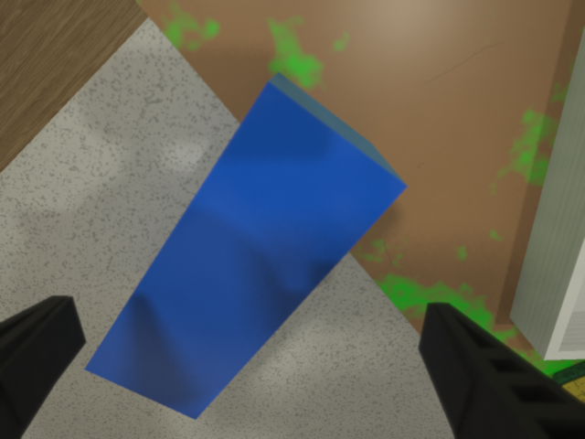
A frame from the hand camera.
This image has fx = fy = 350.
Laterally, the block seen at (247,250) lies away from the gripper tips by 0.4 cm left.
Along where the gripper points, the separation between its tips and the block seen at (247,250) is 2.4 cm.
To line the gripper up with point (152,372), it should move 3.9 cm left and 4.3 cm down.
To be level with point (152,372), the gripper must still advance 2.4 cm.
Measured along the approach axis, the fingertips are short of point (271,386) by 7.6 cm.
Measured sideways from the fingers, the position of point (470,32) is 7.0 cm right.
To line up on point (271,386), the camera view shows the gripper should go down.
